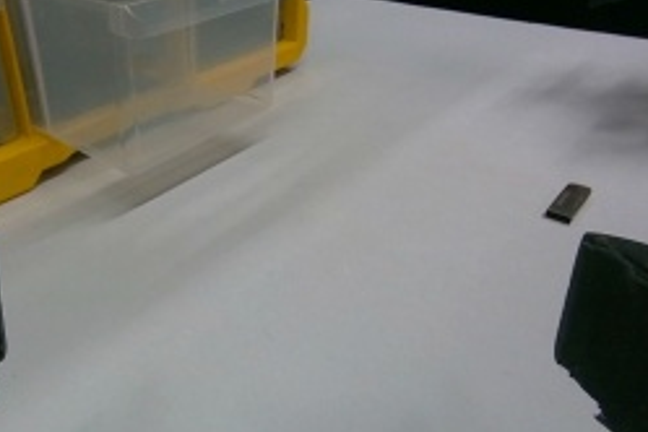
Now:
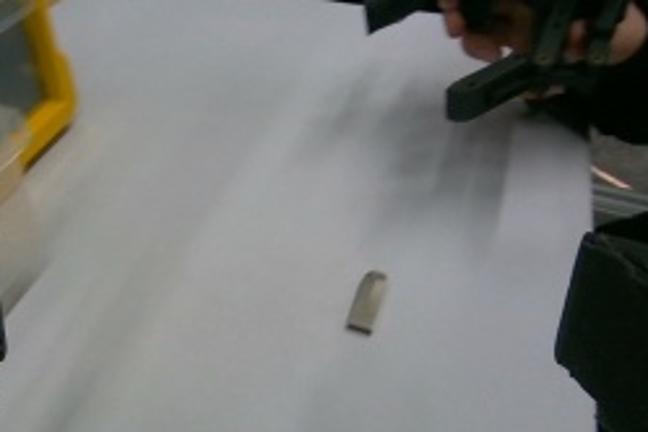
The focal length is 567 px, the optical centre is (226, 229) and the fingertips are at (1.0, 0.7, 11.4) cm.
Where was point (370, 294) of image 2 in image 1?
[572, 197]
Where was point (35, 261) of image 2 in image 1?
[255, 133]
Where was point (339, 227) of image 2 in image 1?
[541, 155]
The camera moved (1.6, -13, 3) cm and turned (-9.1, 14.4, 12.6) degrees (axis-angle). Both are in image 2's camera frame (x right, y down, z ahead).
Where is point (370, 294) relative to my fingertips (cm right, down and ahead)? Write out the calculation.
Match in image 1: (572, 197)
Lens distortion: small
Without the rotation = (572, 197) rotated by (9.1, -14.4, -12.6) degrees = (384, 59)
Disparity in y = 59 - 294 = -235 px
Pixels from centre = 59 - 229 = -170 px
Depth = (focal length * move down - pixels from centre * move ahead) / disparity = (567 * (-13) - (-170) * 3) / (-235) = (-7371 - (-510)) / (-235) = -6861 / (-235) = 29.2 cm
Right of the camera = (x - centre x) * depth / focal length = (370 - 226) * 29.2 / 567 = 7.4 cm
Down from the camera = (y - centre y) * depth / focal length = (294 - 229) * 29.2 / 567 = 3.3 cm
From the fingertips = (right, down, depth) - fingertips = (7.4, 3.3, 29.2) - (1.0, 0.7, 11.4) = (6.4, 2.6, 17.8) cm
Between the fingers? no
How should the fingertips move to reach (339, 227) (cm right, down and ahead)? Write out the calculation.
Match in image 1: (541, 155)
Lens distortion: small
Without the rotation = (541, 155) rotated by (9.1, -14.4, -12.6) degrees = (353, 23)
Disparity in y = 23 - 227 = -204 px
Pixels from centre = 23 - 229 = -206 px
Depth = (focal length * move down - pixels from centre * move ahead) / disparity = (567 * (-13) - (-206) * 3) / (-204) = (-7371 - (-618)) / (-204) = -6753 / (-204) = 33.1 cm
Right of the camera = (x - centre x) * depth / focal length = (339 - 226) * 33.1 / 567 = 6.6 cm
Down from the camera = (y - centre y) * depth / focal length = (227 - 229) * 33.1 / 567 = -0.1 cm
From the fingertips = (right, down, depth) - fingertips = (6.6, -0.1, 33.1) - (1.0, 0.7, 11.4) = (5.6, -0.8, 21.7) cm
Between the fingers? no
